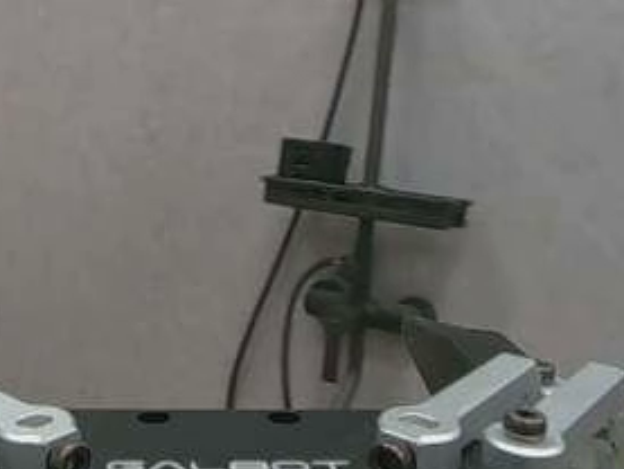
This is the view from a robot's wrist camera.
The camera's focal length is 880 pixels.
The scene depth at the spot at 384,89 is 1.29 m.
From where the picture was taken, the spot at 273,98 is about 1.42 m away.
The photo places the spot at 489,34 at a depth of 1.28 m.
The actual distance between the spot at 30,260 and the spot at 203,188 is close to 0.41 m.
